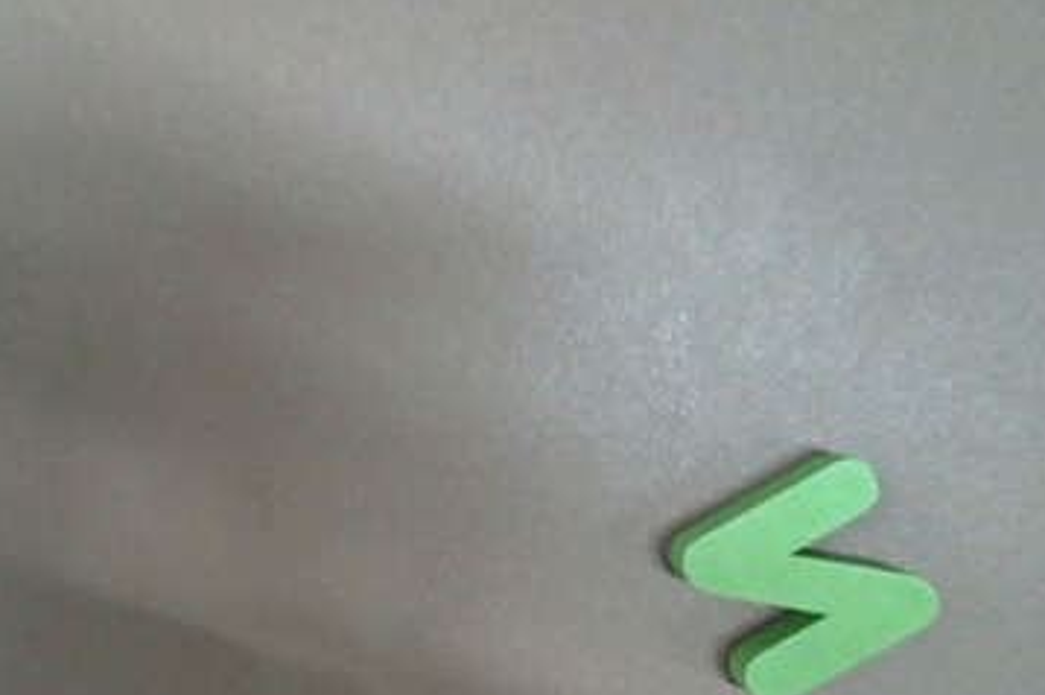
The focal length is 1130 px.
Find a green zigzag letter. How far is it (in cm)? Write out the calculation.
Pixel: (804, 579)
Opposite edges: (753, 485), (852, 667)
Size in pixels = √((852 - 753)² + (667 - 485)²) = 207 px
Actual size ≈ 3.1 cm
Depth = focal length · actual size / size in pixels = 1130 · 3.1 / 207 = 16.9 cm
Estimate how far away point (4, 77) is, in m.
0.164
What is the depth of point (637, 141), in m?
0.166
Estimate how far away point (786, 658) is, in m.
0.170
